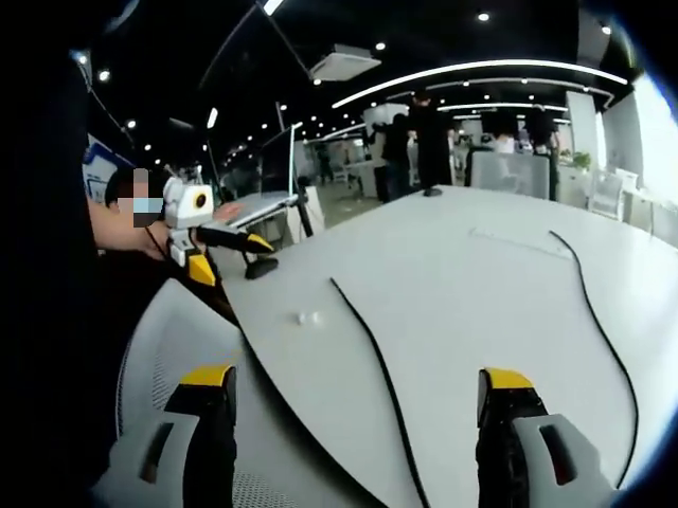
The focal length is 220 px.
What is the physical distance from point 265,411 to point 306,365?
0.088 meters

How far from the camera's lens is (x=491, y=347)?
237 mm

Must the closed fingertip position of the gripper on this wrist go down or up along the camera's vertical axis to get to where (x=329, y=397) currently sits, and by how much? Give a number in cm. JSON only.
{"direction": "down", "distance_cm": 9.8}

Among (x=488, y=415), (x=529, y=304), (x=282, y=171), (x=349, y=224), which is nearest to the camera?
(x=488, y=415)

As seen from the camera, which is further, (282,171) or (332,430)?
(282,171)

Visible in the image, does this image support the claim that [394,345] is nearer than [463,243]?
Yes

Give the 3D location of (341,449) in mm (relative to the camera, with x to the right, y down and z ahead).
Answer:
(-6, 189, 170)

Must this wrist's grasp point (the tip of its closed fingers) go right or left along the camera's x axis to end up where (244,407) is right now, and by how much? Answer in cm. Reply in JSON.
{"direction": "left", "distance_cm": 13.6}

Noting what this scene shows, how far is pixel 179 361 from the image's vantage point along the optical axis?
0.196 m

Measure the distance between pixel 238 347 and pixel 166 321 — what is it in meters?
0.139

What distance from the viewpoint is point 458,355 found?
0.246 m

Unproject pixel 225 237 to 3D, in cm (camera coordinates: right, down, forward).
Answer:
(-19.2, -4.0, 31.3)

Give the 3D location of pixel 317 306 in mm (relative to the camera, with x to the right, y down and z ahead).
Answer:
(-56, 79, 404)

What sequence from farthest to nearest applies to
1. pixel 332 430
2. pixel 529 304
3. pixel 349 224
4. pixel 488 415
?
pixel 349 224
pixel 529 304
pixel 332 430
pixel 488 415

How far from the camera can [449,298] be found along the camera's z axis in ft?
1.134

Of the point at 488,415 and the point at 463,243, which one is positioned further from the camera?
the point at 463,243

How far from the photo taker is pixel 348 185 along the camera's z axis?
15.442ft

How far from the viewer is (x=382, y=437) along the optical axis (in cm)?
17.5

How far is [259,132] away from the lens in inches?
154.59

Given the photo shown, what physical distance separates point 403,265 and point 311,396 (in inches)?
12.90

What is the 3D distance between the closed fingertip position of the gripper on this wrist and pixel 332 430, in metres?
0.137

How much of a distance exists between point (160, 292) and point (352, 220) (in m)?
0.692

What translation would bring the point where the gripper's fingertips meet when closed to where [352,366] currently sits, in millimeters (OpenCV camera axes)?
(2, 73, 145)

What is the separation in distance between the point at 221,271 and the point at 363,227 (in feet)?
1.639

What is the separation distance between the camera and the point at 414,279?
41.6 centimetres

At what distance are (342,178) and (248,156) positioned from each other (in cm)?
218.2

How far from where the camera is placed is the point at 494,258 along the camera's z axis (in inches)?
16.38
